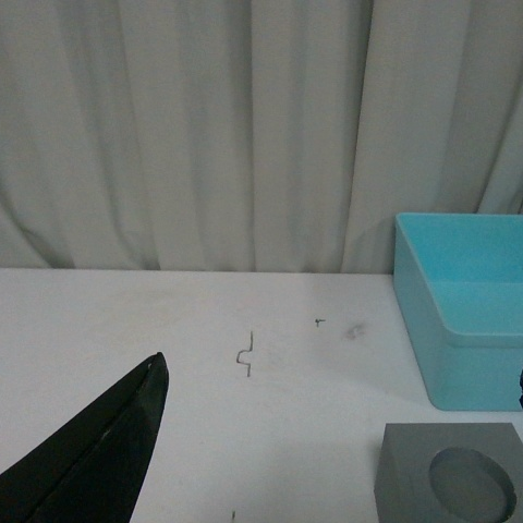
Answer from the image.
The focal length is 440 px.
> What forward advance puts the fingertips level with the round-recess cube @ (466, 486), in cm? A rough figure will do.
It's 9cm.
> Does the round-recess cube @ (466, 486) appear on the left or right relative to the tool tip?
Right!
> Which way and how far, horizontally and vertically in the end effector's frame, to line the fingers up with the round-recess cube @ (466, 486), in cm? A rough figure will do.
Shift 10cm right and 19cm down.
